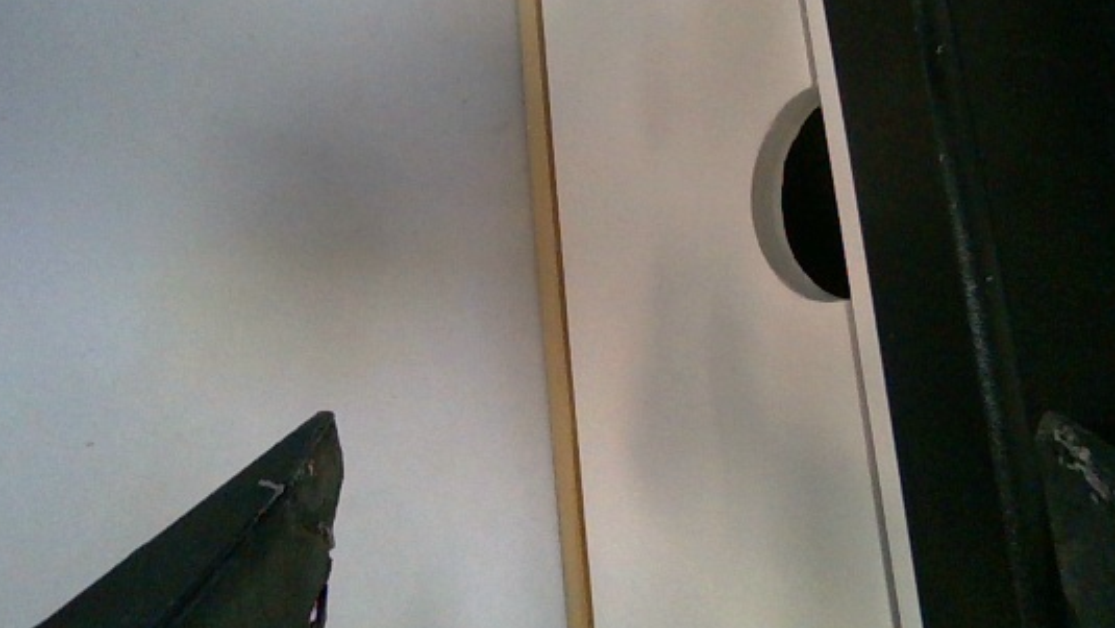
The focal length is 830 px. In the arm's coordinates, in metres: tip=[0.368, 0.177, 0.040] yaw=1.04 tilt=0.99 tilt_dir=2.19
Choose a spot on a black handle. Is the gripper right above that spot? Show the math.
Black handle: at (976, 263)
Where the gripper would land: (343, 489)
Offset right in the image ≈ 0.017 m
Offset up in the image ≈ 0.017 m
Image right, in the arm's axes = (cos(yaw), sin(yaw)) = (cos(1.04), sin(1.04)) = (0.506, 0.862)
Image up, in the arm's axes = (-sin(yaw), cos(yaw)) = (-0.862, 0.506)
Move = offset right · image right + offset up · image up = 0.017 · (0.506, 0.862) + 0.017 · (-0.862, 0.506) = (-0.006, 0.023) m
Goal = tip + move = (0.368, 0.177) + (-0.006, 0.023) = (0.362, 0.200) m
Distance to move = √((-0.006)² + 0.023²) = 0.024 m
Lined up (within 0.02 m)? 0.024 ≥ 0.02, so no
